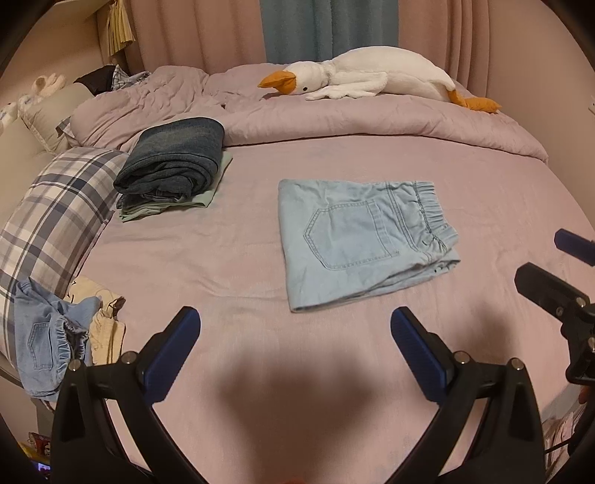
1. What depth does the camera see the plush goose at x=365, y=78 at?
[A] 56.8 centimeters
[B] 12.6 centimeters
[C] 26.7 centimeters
[A] 56.8 centimeters
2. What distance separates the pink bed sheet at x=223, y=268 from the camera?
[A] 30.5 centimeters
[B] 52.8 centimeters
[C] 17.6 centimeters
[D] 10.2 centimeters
[A] 30.5 centimeters
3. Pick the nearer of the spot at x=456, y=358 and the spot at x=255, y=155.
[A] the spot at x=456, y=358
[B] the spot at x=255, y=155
[A] the spot at x=456, y=358
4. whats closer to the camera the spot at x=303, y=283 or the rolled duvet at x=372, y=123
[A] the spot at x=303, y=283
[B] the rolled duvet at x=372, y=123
[A] the spot at x=303, y=283
